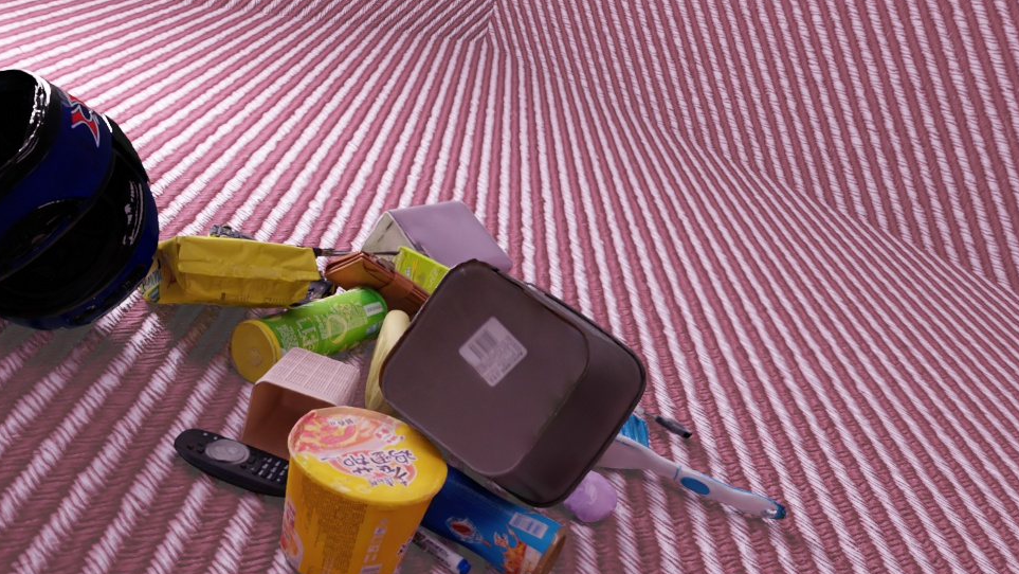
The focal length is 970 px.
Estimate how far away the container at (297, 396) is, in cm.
97.1
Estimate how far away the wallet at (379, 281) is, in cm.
123.7
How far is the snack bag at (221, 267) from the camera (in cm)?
112.5
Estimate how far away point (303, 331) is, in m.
1.103
